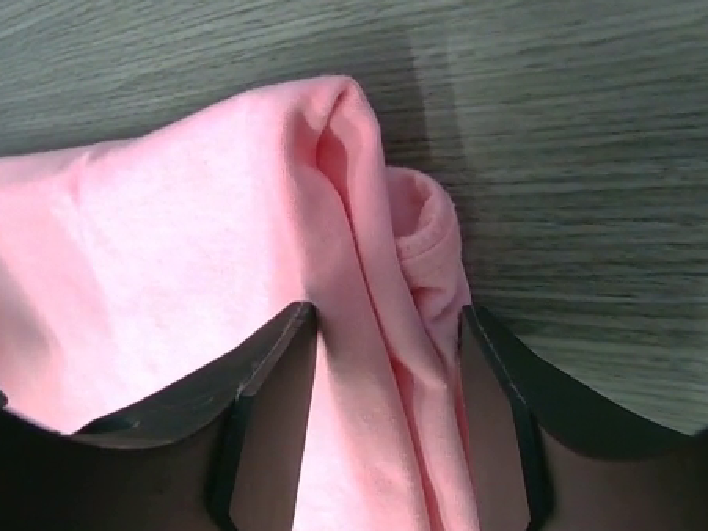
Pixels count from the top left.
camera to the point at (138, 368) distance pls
Roughly 219 millimetres from the viewpoint.

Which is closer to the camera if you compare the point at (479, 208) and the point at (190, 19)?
The point at (479, 208) is nearer.

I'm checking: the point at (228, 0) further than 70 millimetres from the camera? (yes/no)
Yes

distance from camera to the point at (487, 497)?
Roughly 104 millimetres.

